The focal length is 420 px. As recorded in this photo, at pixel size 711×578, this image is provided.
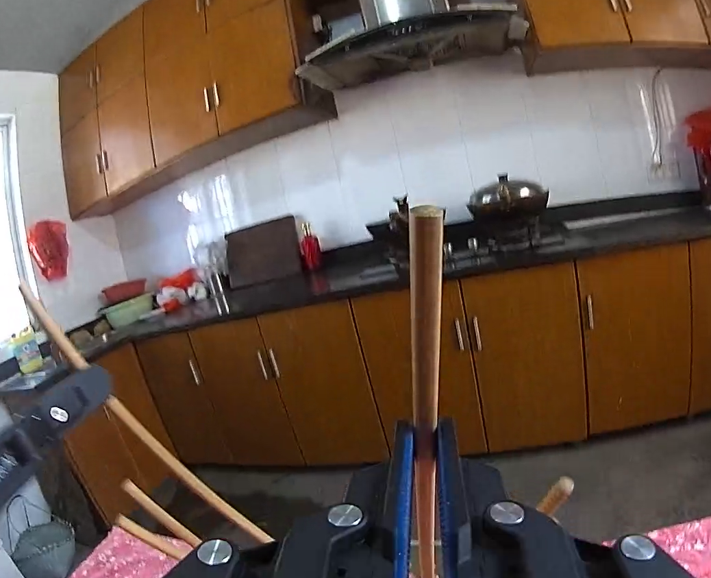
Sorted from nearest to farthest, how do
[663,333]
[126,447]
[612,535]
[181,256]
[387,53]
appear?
[612,535]
[663,333]
[387,53]
[126,447]
[181,256]

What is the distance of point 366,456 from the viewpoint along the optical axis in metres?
1.552

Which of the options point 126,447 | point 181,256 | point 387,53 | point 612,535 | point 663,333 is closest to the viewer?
point 612,535

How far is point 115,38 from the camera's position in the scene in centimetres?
172.8

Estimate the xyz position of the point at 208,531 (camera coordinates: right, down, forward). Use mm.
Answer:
(-626, 931, 1419)

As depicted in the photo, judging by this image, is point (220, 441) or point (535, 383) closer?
point (535, 383)

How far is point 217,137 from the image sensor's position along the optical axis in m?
1.665

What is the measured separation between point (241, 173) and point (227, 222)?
26.7 cm

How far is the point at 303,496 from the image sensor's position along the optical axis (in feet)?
5.001

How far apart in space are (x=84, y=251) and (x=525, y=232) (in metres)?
2.352

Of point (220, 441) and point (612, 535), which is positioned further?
point (220, 441)

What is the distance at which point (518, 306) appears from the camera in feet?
4.102

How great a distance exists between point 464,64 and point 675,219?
1097 mm

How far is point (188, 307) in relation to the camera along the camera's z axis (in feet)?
6.614

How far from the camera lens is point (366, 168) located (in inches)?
73.32

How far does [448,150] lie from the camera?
1738 mm

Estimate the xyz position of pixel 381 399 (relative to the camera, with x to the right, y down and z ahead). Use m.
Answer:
(0.087, 0.390, 1.468)

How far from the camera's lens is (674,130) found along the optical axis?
4.611 ft

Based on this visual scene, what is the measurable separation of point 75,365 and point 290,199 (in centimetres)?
193.8

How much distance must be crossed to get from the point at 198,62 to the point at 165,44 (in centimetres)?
27.8

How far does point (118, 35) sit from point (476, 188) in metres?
2.064

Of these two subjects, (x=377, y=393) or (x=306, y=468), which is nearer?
(x=377, y=393)

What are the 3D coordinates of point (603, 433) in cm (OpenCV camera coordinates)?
(90.1, 52.6, 129.4)
